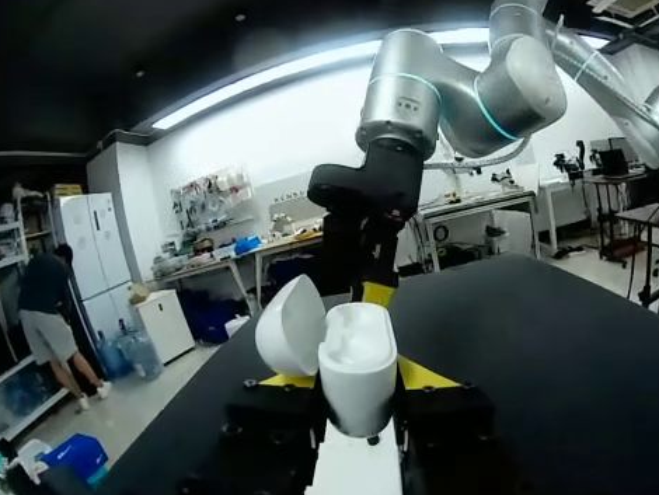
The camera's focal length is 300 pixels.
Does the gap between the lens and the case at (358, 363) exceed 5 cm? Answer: yep
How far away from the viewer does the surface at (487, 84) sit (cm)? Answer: Close to 26.1 cm.
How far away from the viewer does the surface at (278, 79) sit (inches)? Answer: Its depth is about 115.4 in.
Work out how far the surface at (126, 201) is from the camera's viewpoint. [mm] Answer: 3003 mm from the camera.
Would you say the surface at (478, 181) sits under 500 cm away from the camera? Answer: yep
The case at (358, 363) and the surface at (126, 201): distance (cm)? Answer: ~390.6 cm
